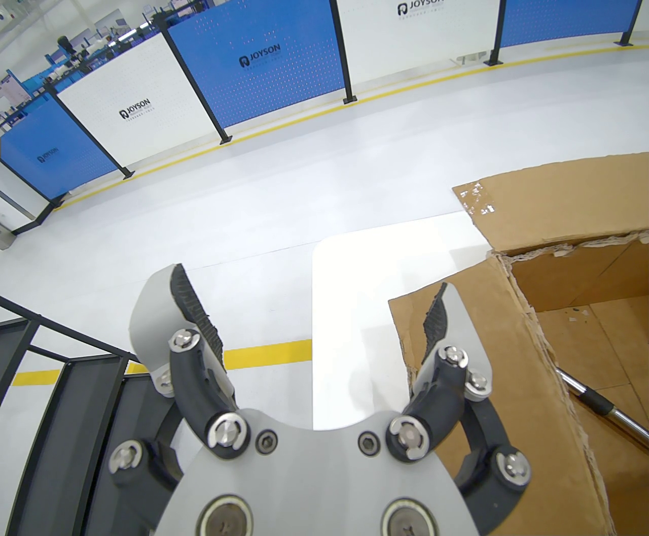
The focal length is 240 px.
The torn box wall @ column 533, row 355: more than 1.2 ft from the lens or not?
No
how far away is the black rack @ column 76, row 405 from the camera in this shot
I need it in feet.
3 ft
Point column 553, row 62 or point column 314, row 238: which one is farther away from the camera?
Point column 553, row 62
